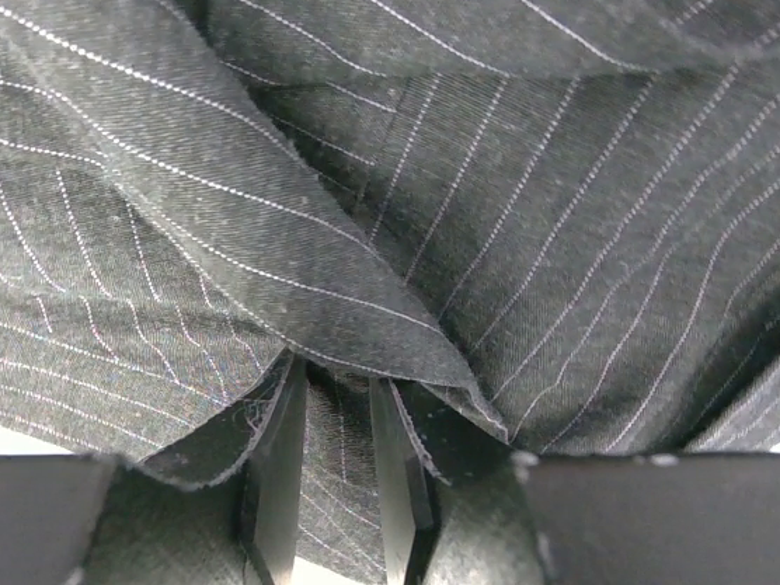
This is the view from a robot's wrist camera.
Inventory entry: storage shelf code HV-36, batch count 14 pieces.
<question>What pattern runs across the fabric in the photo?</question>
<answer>The fabric has thin white pinstripes on a dark grey background.</answer>
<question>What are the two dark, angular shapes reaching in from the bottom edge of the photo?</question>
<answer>They are the fingers of a gripper.</answer>
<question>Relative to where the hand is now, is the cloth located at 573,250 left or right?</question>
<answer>Right</answer>
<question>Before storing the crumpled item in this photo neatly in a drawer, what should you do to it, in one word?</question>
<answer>Fold</answer>
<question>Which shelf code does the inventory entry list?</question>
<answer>HV-36</answer>
